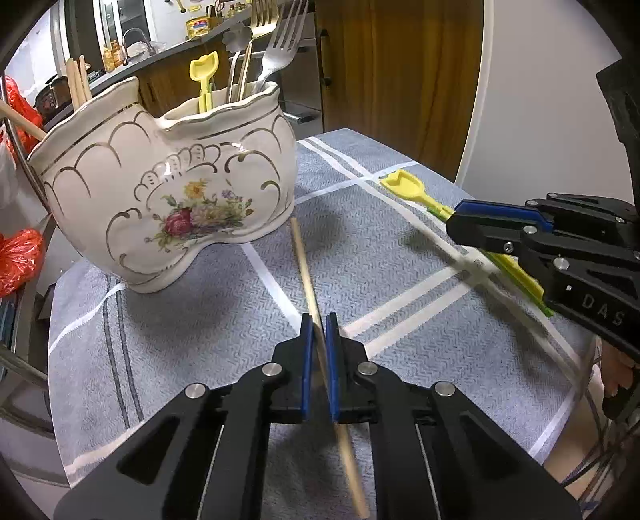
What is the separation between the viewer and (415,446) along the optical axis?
45mm

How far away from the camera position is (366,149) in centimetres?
24.3

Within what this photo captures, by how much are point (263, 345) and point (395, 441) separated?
0.298 feet

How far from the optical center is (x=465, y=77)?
23.2 centimetres

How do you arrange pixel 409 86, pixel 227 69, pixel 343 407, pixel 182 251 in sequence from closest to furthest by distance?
pixel 343 407 < pixel 182 251 < pixel 409 86 < pixel 227 69

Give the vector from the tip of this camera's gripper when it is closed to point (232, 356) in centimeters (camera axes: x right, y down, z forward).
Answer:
(-4.5, 1.6, -0.9)

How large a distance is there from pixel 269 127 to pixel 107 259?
0.121 metres

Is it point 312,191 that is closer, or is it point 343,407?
point 343,407

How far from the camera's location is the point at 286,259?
160 millimetres

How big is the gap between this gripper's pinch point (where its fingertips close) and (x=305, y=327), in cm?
2.2

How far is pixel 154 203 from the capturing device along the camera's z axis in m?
0.108

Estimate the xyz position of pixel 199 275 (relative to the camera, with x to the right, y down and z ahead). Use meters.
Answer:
(-0.081, 0.009, 0.156)

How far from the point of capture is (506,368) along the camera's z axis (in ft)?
0.326

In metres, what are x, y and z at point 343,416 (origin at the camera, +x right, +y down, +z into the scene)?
(0.008, 0.048, 0.066)

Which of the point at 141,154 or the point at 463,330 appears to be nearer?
the point at 141,154

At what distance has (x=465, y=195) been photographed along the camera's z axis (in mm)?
192

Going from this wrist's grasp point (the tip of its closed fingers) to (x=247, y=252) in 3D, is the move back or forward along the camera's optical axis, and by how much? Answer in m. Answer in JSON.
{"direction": "forward", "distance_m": 0.036}

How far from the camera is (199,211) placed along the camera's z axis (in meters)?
0.131

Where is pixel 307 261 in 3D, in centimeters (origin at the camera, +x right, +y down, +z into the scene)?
(-0.6, 0.0, 15.7)

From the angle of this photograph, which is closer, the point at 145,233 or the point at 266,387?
the point at 266,387

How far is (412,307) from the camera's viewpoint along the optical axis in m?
0.132

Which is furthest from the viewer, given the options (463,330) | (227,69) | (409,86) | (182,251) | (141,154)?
(227,69)

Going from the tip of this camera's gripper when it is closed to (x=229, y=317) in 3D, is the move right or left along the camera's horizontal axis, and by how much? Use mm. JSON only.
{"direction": "left", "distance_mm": 51}

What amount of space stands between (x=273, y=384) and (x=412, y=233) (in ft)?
0.454

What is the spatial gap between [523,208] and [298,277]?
13.7 centimetres

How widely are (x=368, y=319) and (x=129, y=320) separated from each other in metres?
0.164

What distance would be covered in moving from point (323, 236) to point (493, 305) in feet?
0.408
